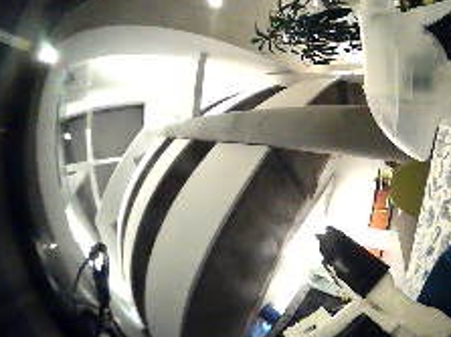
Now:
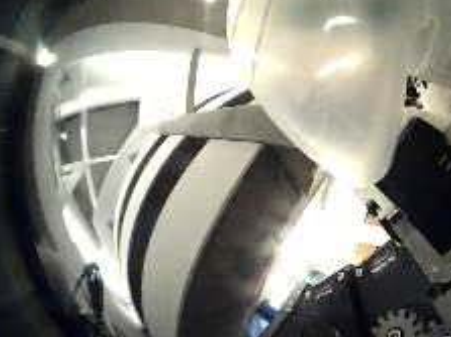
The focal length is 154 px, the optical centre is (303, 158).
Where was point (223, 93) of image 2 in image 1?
[230, 98]
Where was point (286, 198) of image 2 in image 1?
[291, 201]
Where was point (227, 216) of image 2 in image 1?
[234, 218]
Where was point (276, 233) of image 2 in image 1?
[280, 235]
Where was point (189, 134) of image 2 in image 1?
[195, 137]
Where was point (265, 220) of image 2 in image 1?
[271, 223]
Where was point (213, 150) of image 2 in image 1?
[220, 153]
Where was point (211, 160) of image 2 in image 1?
[218, 163]
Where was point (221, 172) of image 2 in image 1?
[228, 175]
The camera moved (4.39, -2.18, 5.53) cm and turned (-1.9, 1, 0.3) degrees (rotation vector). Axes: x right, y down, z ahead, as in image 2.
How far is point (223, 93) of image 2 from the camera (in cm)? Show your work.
In image 1: (230, 98)
Lens distortion: too large to triangulate
Depth ≈ 413.4 cm
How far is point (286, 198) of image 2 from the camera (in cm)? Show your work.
In image 1: (291, 201)
Lens distortion: small
Without the rotation = (291, 201) rotated by (1.9, -1, -0.3) degrees = (289, 196)
Shift in x = 289 - 286 = 3 px, too small to triangulate
Depth ≈ 264.4 cm
